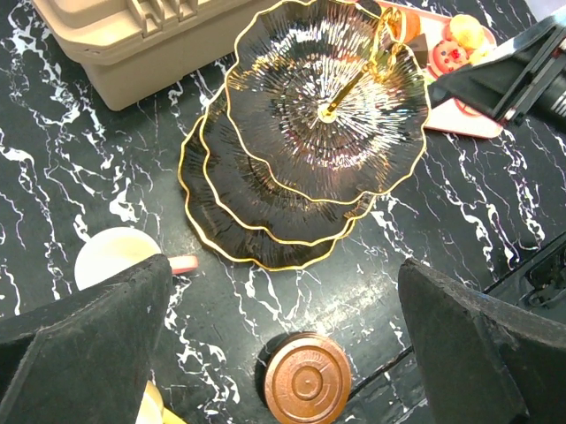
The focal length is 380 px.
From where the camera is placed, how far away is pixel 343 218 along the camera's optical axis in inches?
15.56

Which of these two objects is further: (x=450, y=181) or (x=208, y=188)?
(x=450, y=181)

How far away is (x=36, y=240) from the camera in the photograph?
0.458 m

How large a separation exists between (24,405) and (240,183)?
320mm

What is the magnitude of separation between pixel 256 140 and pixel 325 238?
152 millimetres

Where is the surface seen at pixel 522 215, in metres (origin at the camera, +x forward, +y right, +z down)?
(0.640, 0.408, 0.007)

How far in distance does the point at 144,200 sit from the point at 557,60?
0.490m

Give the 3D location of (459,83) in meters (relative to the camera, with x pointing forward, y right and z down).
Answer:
(0.426, 0.199, -0.145)

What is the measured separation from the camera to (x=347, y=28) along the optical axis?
31.1 cm

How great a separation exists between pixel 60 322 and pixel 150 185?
0.445 meters

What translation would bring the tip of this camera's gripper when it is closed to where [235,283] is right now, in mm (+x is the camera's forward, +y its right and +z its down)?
(355, -62, 75)

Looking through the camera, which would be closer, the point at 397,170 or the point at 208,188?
the point at 397,170

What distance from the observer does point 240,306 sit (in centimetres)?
50.0

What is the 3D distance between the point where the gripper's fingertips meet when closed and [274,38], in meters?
0.214

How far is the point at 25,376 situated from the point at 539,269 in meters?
0.727

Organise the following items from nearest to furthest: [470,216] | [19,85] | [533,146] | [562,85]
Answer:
1. [562,85]
2. [19,85]
3. [470,216]
4. [533,146]

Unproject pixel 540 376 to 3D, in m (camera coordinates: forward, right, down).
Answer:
(0.065, 0.045, 0.029)

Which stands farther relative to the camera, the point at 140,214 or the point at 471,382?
the point at 140,214

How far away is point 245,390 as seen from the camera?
1.574 feet

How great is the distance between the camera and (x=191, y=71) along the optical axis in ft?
1.745

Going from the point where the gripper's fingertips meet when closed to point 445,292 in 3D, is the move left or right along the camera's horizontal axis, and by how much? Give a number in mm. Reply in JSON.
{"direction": "right", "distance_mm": 45}

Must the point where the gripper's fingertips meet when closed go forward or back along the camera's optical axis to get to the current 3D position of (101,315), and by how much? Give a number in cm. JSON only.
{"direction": "back", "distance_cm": 5.5}

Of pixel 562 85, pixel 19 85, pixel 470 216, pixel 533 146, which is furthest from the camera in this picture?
pixel 533 146

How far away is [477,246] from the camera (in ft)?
1.985

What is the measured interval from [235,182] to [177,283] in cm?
18.3

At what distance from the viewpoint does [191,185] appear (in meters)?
0.480

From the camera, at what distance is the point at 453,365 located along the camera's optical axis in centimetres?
9.9
